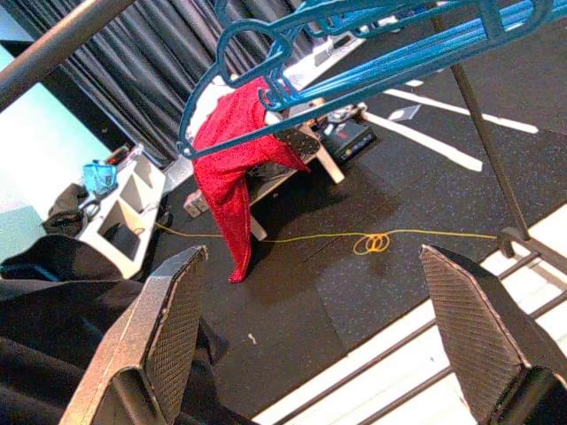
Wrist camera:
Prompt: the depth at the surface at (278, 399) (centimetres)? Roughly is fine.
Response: 102

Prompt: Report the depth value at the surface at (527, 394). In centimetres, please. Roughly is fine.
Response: 7

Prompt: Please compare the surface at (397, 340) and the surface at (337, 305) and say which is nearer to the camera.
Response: surface at (397, 340)

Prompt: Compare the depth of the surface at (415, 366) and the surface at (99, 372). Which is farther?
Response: surface at (415, 366)

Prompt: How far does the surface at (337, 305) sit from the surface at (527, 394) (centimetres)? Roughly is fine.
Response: 111

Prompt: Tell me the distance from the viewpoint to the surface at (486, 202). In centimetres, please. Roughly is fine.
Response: 109

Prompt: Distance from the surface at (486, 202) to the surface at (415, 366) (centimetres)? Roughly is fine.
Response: 54

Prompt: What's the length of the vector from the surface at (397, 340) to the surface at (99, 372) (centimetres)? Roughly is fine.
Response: 98

